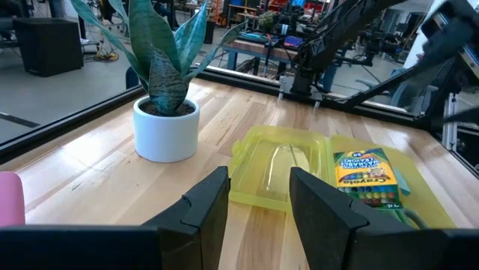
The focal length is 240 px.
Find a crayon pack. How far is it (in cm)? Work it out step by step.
Pixel: (365, 178)
Edge pixels: (336, 184), (395, 177)
Apparent size = √((395 − 336)² + (184 − 177)²) = 59 px
Physical size ≈ 7.2 cm
Depth = focal length × physical size ÷ apparent size = 240 × 7.2 ÷ 59 = 29.3 cm
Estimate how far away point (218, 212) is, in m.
0.080
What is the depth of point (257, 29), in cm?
191.5
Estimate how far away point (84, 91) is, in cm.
244.6
